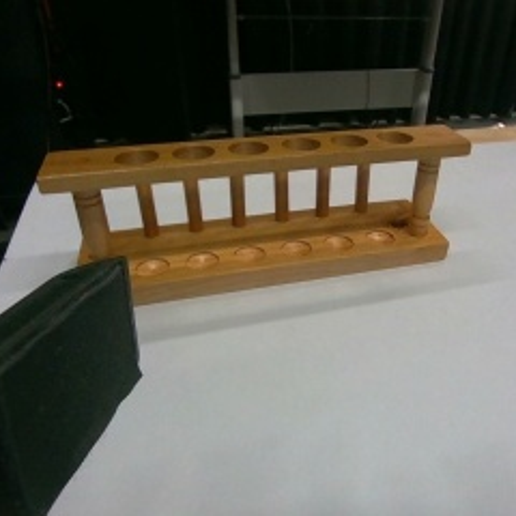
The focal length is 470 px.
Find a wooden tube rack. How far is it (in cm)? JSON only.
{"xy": [203, 256], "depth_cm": 29.8}
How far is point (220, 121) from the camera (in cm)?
224.5
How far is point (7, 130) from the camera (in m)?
1.206
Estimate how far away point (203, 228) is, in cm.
32.1
